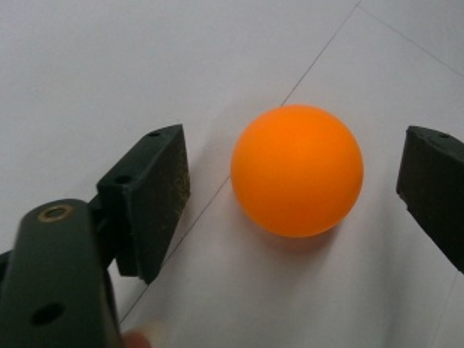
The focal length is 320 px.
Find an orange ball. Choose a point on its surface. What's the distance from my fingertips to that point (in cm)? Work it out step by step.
Where the fingertips would meet: pixel (287, 160), depth: about 10.8 cm
Orange ball: pixel (296, 160), depth: about 8.0 cm
Ahead = object depth - fingertip depth = 8.0 - 10.8 = -2.8 cm
Right of the fingertips: about 0.1 cm
Down from the fingertips: about 0.1 cm
Distance = sqrt(ahead^2 + right^2 + down^2) = sqrt((-2.8)^2 + 0.1^2 + 0.1^2) = 2.8 cm
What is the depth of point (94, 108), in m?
0.11
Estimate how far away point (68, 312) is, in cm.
4.2
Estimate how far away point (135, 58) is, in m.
0.12
